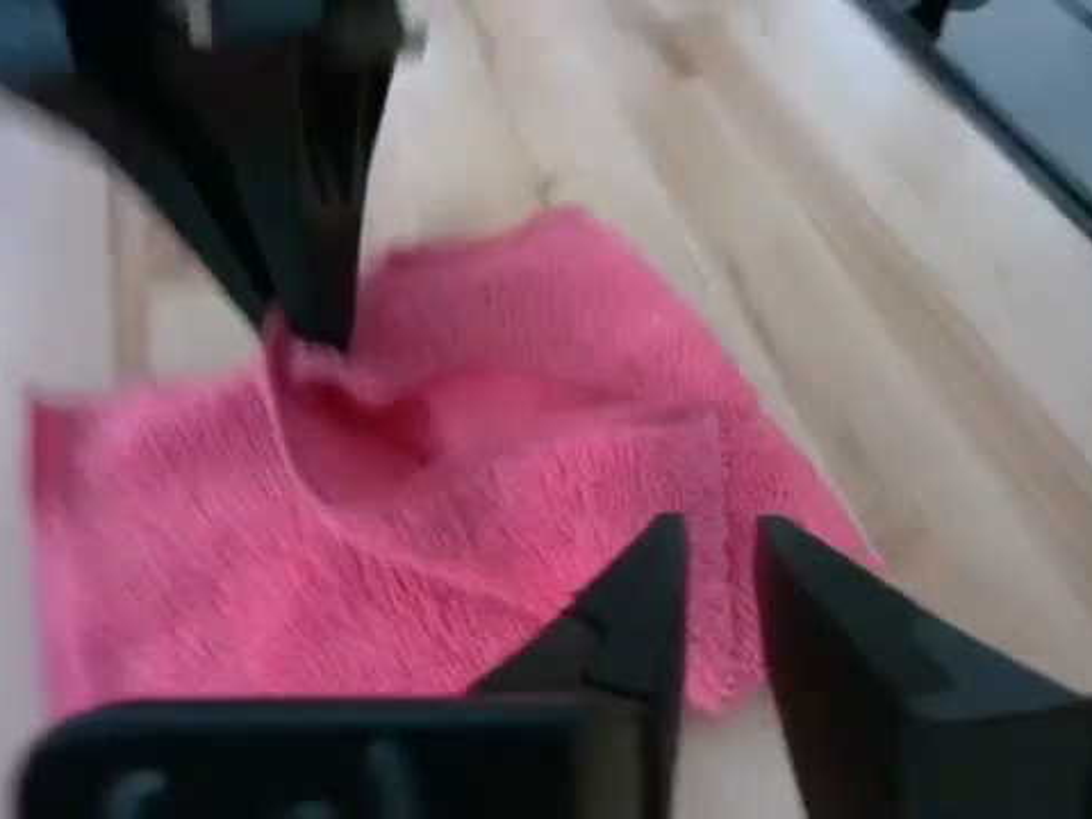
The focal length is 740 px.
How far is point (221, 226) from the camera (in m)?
0.157
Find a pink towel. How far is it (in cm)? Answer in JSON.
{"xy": [337, 467], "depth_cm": 16.9}
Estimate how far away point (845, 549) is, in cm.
19.2
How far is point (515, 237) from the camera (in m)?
0.236
